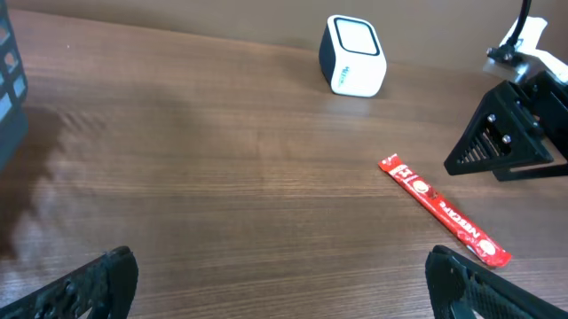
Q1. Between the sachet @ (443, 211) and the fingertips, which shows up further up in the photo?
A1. In the photo, the sachet @ (443, 211) appears further up.

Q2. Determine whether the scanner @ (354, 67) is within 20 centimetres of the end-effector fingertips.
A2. No.

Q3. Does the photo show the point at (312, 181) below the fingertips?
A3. No.

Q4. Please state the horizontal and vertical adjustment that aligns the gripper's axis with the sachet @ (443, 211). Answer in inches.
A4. Shift 6.7 inches to the right and 4.4 inches down.

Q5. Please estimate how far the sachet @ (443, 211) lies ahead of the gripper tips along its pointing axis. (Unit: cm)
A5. Around 18.1 centimetres forward.

